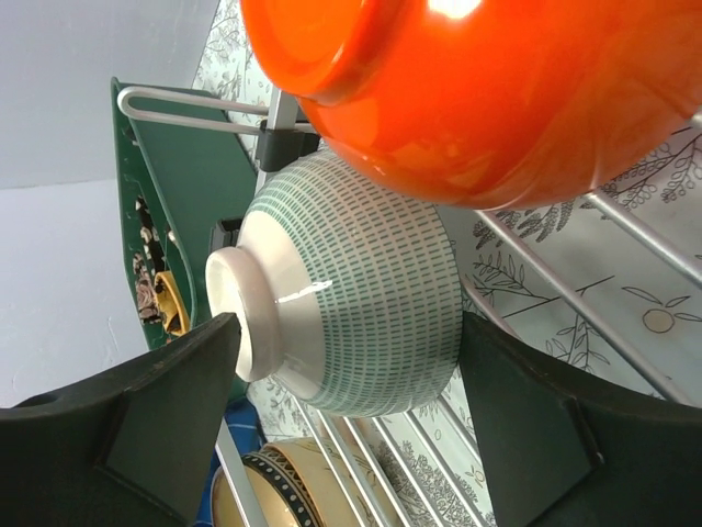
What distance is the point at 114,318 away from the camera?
2.102 ft

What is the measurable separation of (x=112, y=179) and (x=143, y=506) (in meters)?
0.69

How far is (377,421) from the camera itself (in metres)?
0.28

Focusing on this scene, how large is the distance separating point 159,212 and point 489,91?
415 mm

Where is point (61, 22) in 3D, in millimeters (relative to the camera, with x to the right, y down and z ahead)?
(-243, -206, 357)

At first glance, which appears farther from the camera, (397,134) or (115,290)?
(115,290)

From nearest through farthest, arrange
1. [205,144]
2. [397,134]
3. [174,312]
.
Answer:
[397,134], [205,144], [174,312]

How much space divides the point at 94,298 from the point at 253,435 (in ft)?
1.11

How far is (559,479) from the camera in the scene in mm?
75

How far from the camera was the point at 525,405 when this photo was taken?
0.09 metres

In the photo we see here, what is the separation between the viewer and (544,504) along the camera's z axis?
8.1cm

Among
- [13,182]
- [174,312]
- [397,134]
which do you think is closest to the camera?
[397,134]

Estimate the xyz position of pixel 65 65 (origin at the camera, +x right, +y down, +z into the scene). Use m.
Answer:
(-0.271, -0.192, 0.403)

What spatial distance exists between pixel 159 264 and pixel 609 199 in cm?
40.6

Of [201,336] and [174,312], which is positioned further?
[174,312]

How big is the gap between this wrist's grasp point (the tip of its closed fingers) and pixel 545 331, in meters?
0.08

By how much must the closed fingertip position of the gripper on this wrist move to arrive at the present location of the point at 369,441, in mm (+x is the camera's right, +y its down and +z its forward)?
(14, 101, 149)

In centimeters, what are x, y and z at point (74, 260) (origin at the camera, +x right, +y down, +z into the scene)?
(-41.0, -1.1, 63.1)

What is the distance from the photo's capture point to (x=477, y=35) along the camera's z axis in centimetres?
6.4

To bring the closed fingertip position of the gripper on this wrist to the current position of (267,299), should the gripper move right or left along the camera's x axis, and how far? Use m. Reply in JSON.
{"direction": "left", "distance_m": 0.024}

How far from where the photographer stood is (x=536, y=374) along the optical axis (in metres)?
0.09

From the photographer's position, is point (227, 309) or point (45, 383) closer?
point (227, 309)

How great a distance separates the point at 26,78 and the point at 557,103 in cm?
50.2

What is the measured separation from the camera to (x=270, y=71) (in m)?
0.09

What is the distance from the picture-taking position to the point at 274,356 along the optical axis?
135mm

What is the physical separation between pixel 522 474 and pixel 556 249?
9.1 cm

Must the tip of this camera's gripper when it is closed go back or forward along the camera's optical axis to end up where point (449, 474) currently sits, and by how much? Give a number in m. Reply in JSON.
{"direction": "forward", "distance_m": 0.074}
